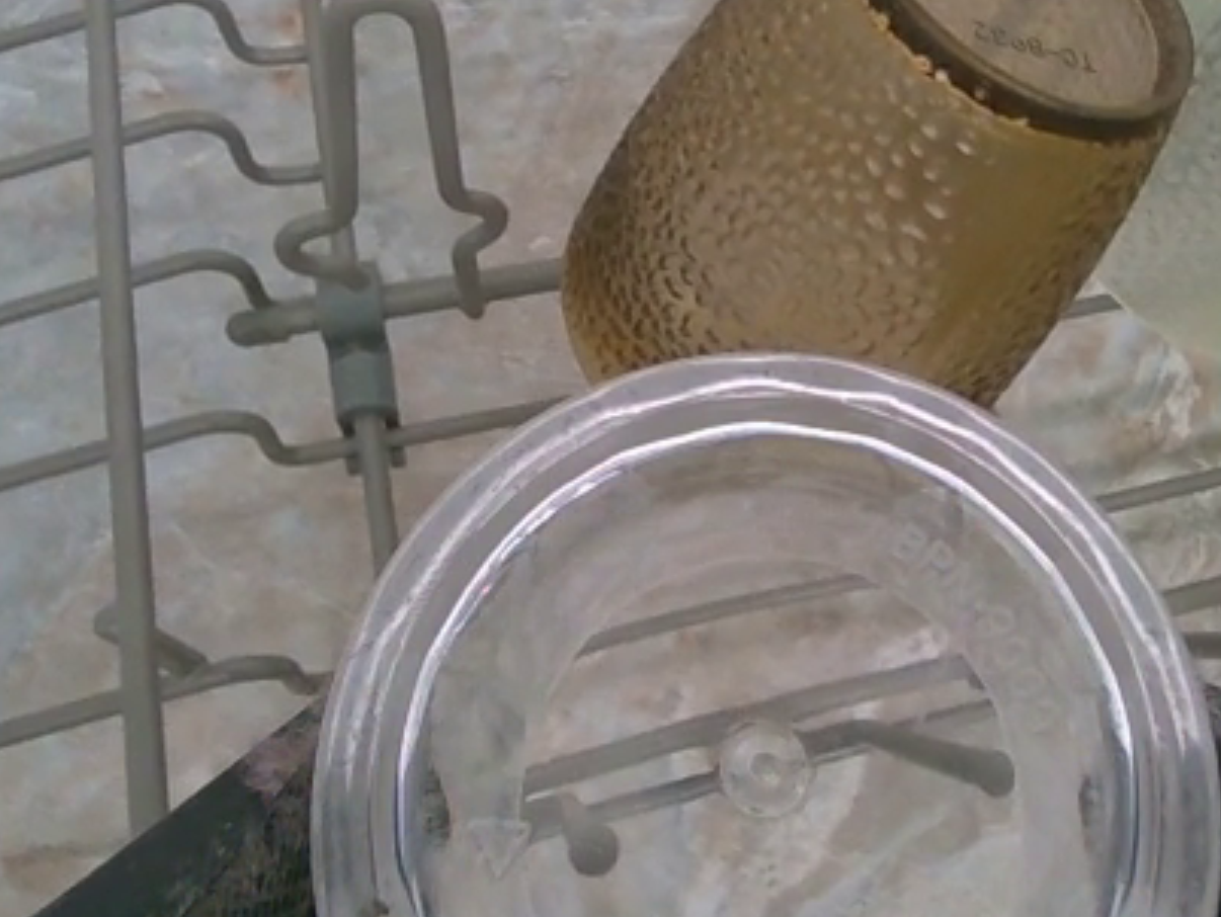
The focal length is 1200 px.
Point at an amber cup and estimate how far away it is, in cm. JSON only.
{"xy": [879, 116], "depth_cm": 13.5}
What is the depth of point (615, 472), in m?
0.10
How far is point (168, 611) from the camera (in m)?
0.22
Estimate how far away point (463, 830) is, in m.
0.09
